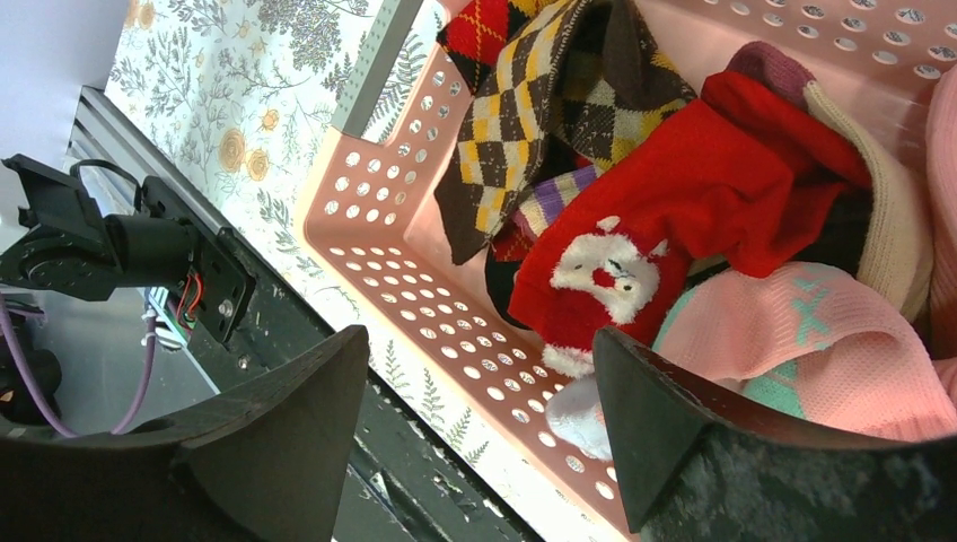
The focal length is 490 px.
What translation vector, in inches, points from the camera to the red sock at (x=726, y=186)? Axes: x right, y down, z forward. -> (3.6, -1.3, 7.3)
